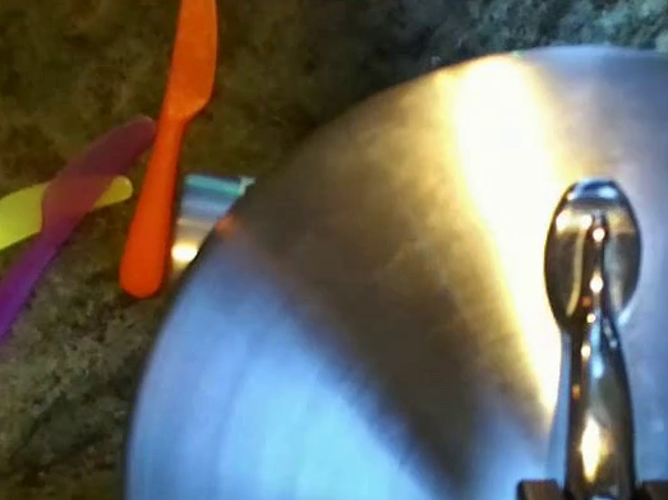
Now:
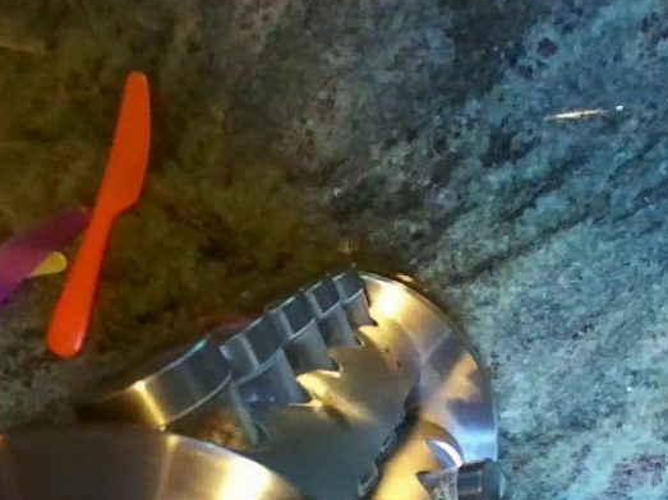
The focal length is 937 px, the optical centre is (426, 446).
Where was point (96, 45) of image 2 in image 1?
out of view
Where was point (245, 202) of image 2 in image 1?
[334, 87]
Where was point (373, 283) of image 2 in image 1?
hidden
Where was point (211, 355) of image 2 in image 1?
moved
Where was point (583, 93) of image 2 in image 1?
out of view
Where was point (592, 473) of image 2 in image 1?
out of view
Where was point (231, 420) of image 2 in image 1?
moved
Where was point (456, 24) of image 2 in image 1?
out of view
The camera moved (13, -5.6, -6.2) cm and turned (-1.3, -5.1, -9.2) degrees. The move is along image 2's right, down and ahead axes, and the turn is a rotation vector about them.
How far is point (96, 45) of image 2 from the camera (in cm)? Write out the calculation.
Match in image 1: out of view, so can't triangulate
Estimated depth ≈ 52.6 cm
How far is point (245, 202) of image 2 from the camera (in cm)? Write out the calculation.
Match in image 1: (334, 87)
Lens distortion: small
With the camera's turn undone = (334, 87) rotated by (1.3, 5.1, 9.2) degrees = (477, 60)
Disparity in x = 477 - 245 = 232 px
Pixels from centre = 477 - 426 = 51 px
Depth = (focal length * move right - pixels from centre * move ahead) / disparity = (937 * 13 - 51 * (-6.2)) / 232 = (12181 - (-316.2)) / 232 = 12497.2 / 232 = 53.9 cm
